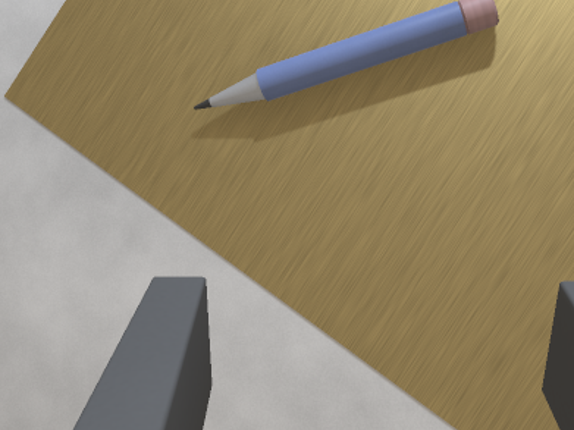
**how far in front of the tool tip is the marker near 363,52, along the approach
Use meters. No need to be exact. Return JSON.**
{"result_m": 0.20}

**how far in front of the tool tip is the spot at pixel 34,261, along the approach
Use meters. No need to be exact. Return JSON.**
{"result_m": 0.20}

**is the spot at pixel 34,261 left of the jaws
Return JSON.**
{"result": true}

